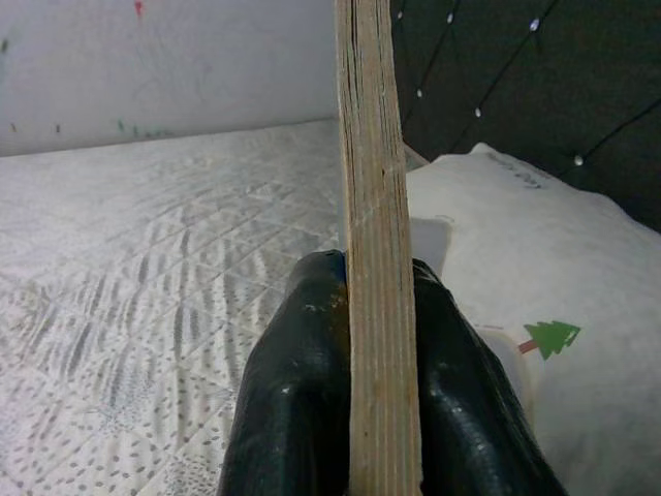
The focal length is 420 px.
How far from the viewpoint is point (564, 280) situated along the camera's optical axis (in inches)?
17.95

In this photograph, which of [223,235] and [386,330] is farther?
[223,235]

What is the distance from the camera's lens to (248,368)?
2.60 inches

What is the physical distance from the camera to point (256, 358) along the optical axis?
66 millimetres

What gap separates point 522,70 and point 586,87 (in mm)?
149

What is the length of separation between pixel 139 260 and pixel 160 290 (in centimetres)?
12.0

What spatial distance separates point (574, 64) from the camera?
66.3cm

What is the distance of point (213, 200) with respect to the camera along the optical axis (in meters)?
1.009

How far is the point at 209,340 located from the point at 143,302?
0.162 metres

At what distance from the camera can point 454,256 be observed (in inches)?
21.54

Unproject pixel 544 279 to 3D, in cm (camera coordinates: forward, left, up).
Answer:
(46.5, -23.3, -3.5)

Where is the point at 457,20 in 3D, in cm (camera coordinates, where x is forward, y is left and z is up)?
(92.4, -27.1, 50.3)

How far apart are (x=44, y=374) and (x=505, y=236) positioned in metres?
0.635

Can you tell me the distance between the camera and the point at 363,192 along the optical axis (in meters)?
0.069

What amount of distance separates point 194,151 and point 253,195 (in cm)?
41.2

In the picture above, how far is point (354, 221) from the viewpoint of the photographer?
67 mm

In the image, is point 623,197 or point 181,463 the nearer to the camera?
point 181,463

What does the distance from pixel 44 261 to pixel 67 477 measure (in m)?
0.505

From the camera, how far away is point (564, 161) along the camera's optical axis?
717 mm

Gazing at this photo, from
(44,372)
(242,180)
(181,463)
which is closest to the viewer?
(181,463)

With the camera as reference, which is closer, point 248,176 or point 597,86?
point 597,86

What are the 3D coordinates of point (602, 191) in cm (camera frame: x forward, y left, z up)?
(65.6, -42.0, 8.8)

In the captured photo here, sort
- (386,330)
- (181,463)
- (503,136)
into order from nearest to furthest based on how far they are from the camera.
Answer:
(386,330)
(181,463)
(503,136)
